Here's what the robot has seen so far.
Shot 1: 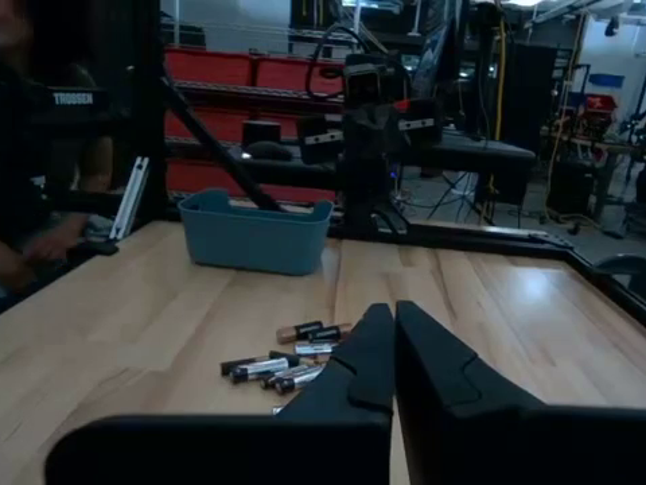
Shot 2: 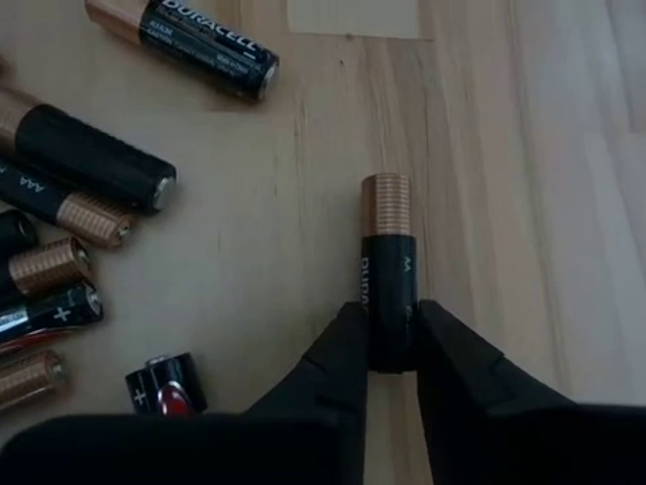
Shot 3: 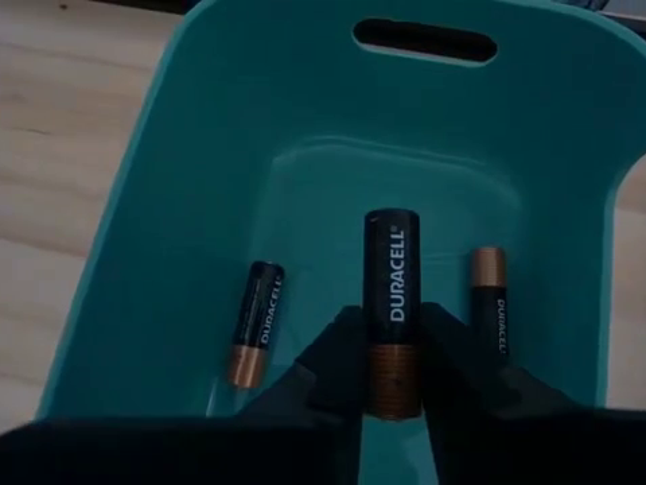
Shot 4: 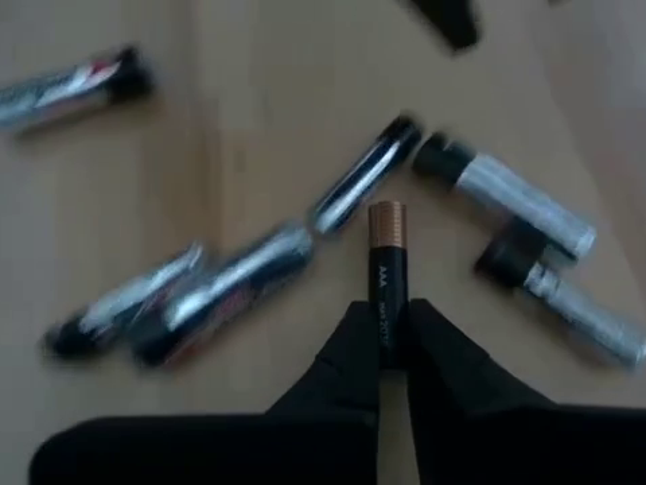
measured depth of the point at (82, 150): 5.1 inches
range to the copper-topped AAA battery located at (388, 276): 4.1 inches
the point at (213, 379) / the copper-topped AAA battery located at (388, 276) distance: 1.9 inches
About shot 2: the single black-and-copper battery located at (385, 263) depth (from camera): 4.1 inches
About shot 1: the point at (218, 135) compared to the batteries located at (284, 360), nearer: The batteries located at (284, 360)
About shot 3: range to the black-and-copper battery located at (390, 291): 3.8 inches
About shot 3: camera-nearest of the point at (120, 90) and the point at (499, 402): The point at (499, 402)
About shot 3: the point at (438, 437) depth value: 3.2 inches
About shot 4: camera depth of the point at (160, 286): 4.3 inches
